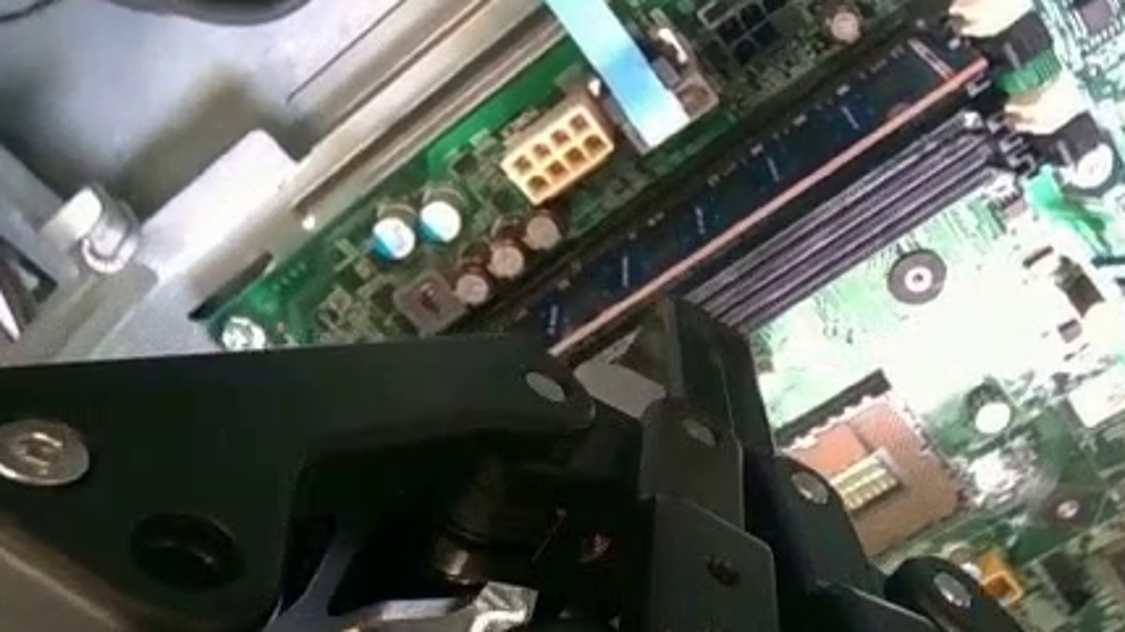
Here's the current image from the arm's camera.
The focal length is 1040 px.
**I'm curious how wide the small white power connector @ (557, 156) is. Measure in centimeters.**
1.3 centimeters

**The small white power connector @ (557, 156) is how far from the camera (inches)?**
7.2 inches

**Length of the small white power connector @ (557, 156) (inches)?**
0.8 inches

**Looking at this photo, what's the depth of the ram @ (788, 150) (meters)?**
0.175 meters

